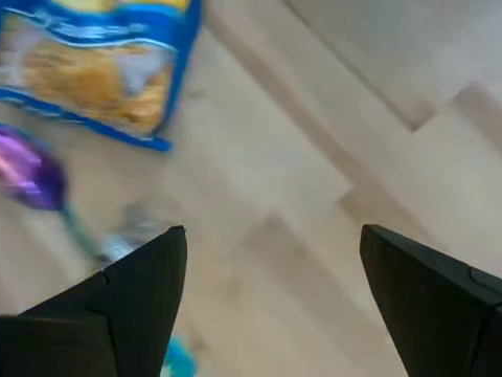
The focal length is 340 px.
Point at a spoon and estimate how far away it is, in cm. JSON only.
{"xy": [14, 156], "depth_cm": 20.8}
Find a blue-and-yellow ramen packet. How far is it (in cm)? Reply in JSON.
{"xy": [81, 59], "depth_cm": 19.2}
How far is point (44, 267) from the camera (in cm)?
23.2
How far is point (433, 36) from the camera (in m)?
0.190
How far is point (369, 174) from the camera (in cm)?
19.5
